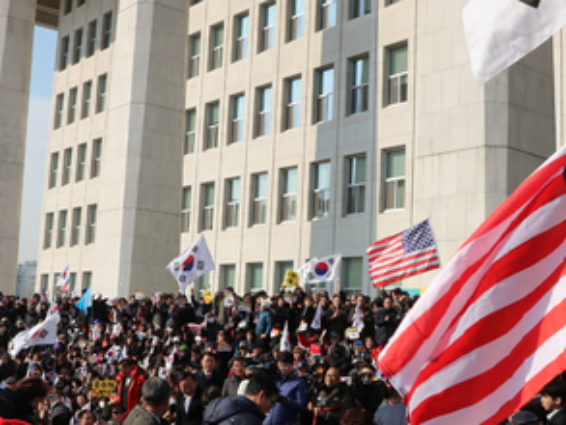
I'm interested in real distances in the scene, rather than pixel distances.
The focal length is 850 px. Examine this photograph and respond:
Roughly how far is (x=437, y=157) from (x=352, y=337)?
226 inches

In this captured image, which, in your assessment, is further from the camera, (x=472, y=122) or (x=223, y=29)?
(x=223, y=29)

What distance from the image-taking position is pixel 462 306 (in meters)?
4.27

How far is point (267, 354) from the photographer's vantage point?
46.3 ft

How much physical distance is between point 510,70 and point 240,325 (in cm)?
872

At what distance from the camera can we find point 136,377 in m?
12.4

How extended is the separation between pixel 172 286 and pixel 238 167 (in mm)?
6289

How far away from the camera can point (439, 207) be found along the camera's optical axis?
795 inches

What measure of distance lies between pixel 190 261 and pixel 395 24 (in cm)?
1208

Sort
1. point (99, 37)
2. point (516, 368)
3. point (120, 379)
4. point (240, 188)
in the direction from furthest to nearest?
point (99, 37)
point (240, 188)
point (120, 379)
point (516, 368)

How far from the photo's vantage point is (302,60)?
107 ft

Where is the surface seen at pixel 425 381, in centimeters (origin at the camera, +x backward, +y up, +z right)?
(-425, -83, 70)

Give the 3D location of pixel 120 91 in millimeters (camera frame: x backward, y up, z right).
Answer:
(-30764, 4385, -5910)

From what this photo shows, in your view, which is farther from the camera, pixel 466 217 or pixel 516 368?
pixel 466 217

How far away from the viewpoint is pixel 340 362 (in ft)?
45.3

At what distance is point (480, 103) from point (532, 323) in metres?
16.2

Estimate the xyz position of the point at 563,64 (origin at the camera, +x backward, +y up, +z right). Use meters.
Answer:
(-25.18, 4.23, 7.99)

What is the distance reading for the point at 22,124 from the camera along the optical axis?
42.9 metres

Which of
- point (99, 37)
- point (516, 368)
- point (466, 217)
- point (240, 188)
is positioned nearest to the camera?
point (516, 368)

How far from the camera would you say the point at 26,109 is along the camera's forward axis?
142 ft

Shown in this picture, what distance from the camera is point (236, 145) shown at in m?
34.9

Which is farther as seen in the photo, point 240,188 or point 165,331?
point 240,188

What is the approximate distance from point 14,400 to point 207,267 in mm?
16058
